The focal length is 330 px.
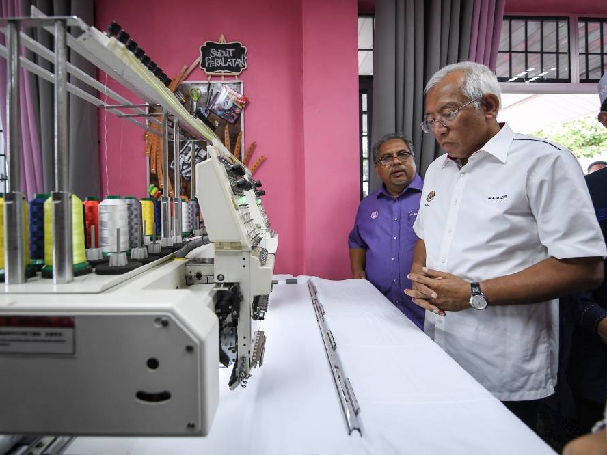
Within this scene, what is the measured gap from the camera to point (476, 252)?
1.22 meters

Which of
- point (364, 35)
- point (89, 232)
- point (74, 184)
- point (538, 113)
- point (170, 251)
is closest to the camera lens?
point (89, 232)

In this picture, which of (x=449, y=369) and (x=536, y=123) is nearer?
(x=449, y=369)

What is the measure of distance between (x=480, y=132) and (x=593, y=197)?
566mm

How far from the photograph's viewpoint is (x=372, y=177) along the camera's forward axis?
2559 millimetres

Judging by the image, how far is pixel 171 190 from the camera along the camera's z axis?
244 cm

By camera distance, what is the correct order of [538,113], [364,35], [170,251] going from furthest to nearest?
[538,113] → [364,35] → [170,251]

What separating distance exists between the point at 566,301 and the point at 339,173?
1.50m

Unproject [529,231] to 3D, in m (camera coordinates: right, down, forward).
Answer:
(0.77, 0.01, 1.17)

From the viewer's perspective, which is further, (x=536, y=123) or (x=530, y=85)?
(x=536, y=123)

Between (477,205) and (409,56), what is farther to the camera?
(409,56)

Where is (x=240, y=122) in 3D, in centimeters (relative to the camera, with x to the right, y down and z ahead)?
(-49, -82, 258)

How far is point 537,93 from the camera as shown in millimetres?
3015

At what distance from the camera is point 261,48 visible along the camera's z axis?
2583 mm

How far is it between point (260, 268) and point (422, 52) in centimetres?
235

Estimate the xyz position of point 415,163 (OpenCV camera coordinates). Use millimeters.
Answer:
(851, -486, 2566)

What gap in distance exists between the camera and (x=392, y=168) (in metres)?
2.17

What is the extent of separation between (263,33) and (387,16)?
93 cm

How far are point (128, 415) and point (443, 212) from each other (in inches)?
50.2

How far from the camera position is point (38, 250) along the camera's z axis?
27.8 inches

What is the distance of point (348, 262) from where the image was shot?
8.51 feet

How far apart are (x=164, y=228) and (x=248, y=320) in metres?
0.50

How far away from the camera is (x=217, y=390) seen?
599mm
